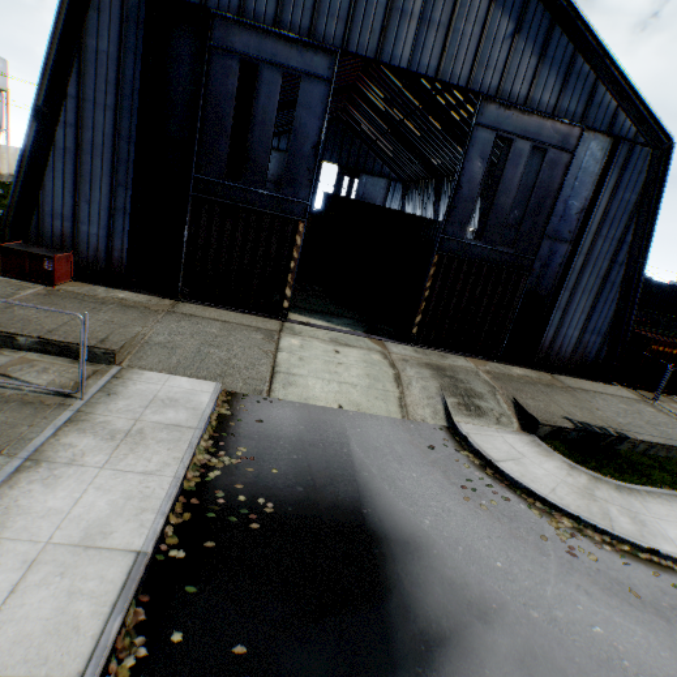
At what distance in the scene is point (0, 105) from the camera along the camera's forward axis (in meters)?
50.7

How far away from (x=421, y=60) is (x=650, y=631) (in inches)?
714

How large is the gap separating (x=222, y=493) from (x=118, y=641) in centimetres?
321

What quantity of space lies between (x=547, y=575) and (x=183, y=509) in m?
7.32

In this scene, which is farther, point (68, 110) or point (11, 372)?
point (68, 110)

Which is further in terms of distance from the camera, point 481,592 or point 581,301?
point 581,301

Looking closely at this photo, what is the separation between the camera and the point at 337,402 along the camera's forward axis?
13.4m

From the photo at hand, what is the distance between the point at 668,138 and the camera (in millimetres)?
17128

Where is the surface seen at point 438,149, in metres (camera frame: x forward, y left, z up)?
(39.44, -9.58, 17.85)

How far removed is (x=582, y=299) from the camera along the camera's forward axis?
766 inches

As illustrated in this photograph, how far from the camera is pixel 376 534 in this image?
838 centimetres

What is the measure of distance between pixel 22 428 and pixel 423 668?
874cm

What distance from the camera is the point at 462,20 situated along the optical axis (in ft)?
50.9

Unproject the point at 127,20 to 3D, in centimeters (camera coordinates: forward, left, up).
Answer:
(1475, 732, 1104)

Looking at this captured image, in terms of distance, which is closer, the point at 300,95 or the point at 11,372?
the point at 11,372

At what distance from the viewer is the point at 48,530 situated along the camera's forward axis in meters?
6.65

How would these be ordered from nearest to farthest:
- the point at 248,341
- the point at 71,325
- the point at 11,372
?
the point at 11,372, the point at 71,325, the point at 248,341

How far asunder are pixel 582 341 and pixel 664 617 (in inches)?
569

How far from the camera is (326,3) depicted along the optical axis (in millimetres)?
15019

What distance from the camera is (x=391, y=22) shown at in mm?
15362

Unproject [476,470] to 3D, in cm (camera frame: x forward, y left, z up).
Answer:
(1154, -388, -370)

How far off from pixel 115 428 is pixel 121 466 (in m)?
1.39

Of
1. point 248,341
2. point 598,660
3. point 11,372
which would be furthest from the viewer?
point 248,341
